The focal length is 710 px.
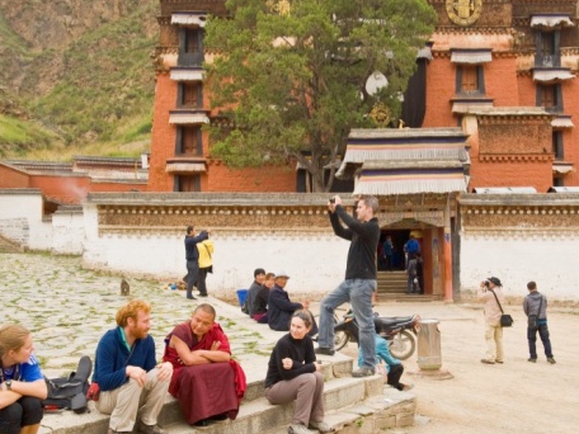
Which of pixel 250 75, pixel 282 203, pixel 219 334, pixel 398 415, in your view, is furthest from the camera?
pixel 250 75

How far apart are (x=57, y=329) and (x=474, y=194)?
1285cm

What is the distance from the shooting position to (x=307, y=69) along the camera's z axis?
2280 centimetres

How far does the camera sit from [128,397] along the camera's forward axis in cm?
572

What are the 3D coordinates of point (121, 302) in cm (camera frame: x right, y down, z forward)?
(-330, 168, 1417)

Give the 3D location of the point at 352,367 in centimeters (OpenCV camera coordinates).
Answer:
(76, 181, 859)

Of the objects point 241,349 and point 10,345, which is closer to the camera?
point 10,345

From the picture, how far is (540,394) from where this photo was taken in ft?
34.6

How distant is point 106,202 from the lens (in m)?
19.7

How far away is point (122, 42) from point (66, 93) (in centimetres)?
863

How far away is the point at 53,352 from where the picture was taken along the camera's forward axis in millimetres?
8781

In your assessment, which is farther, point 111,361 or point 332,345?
point 332,345

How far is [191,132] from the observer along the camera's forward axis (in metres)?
31.3

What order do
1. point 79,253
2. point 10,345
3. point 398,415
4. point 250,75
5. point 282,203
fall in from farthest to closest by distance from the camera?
point 79,253, point 250,75, point 282,203, point 398,415, point 10,345

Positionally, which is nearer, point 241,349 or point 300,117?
point 241,349

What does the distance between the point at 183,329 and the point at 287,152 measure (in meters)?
17.7

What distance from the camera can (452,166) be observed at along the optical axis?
19.7 metres

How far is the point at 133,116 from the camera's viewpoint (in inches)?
2414

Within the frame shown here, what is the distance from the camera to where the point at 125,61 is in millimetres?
70041

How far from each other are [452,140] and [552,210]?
357 centimetres

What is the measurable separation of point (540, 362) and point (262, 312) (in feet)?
17.6

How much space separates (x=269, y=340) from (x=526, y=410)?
359cm

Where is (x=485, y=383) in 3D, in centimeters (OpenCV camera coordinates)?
(302, 257, 1093)
